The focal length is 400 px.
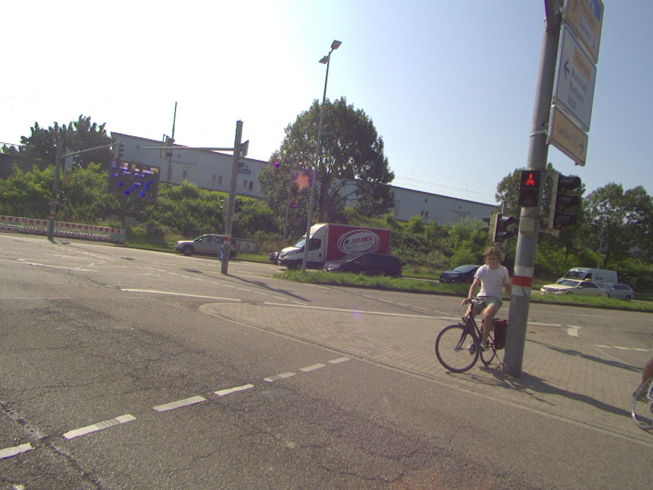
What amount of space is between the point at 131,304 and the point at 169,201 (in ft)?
103

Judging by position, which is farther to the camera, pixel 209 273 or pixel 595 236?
pixel 595 236

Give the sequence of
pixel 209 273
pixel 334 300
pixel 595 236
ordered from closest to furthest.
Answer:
pixel 334 300, pixel 209 273, pixel 595 236

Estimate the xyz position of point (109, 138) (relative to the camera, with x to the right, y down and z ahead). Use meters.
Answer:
(-30.09, -14.16, 55.04)

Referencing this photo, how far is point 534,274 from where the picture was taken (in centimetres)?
633

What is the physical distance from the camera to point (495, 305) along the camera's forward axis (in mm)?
6512

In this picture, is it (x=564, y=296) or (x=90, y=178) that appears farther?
(x=90, y=178)

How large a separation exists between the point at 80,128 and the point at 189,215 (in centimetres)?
2905

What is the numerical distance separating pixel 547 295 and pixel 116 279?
917 inches

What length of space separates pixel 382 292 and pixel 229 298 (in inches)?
338

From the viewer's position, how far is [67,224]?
28.4 m

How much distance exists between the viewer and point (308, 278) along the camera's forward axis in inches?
703

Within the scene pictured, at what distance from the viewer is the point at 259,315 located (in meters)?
8.63

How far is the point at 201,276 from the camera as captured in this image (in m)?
14.9

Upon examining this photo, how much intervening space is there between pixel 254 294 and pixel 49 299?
5.45 metres

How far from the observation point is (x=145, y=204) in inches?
1420

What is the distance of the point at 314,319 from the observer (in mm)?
9067

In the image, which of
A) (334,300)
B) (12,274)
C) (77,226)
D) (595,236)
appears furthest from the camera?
(595,236)

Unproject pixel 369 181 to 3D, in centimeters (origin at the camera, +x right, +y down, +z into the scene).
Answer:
(348, -490, 3289)

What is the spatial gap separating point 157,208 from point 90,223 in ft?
21.1

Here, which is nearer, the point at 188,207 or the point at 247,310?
the point at 247,310

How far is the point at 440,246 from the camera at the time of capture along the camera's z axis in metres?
47.8

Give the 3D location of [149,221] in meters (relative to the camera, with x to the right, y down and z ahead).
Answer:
(-15.04, -1.86, 33.73)
